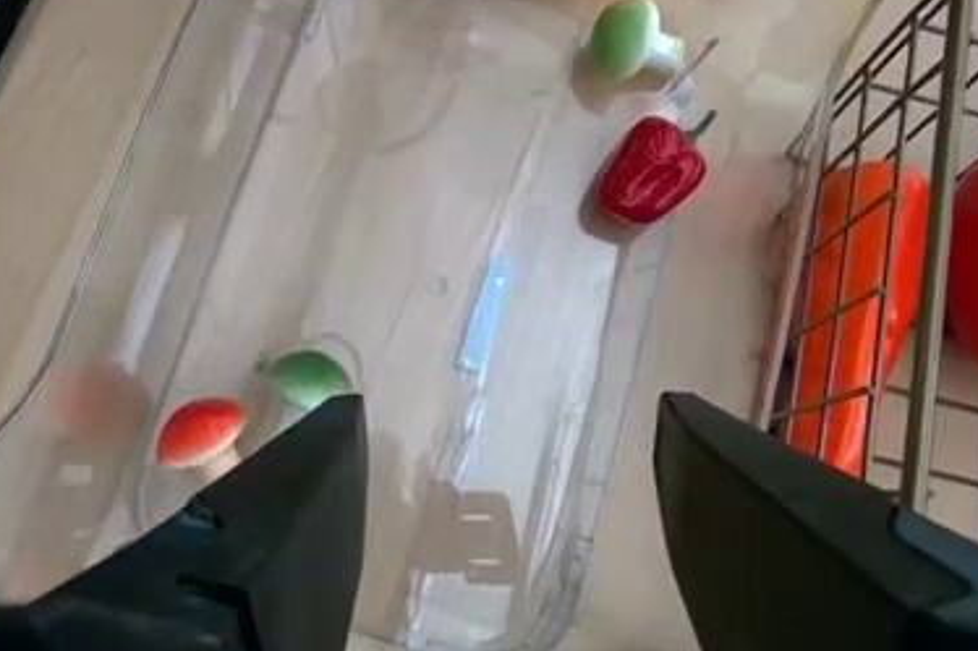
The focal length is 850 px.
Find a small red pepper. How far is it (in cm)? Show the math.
Position in the image: (655, 173)
Edge pixels: (647, 222), (659, 118)
Size in pixels = sqrt((659 - 647)**2 + (222 - 118)**2) = 105 px
True size ~ 3.4 cm
Depth = focal length * true size / size in pixels = 850 * 3.4 / 105 = 27.5 cm
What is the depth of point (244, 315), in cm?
28.1
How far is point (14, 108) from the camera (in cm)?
28.9
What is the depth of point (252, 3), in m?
0.307
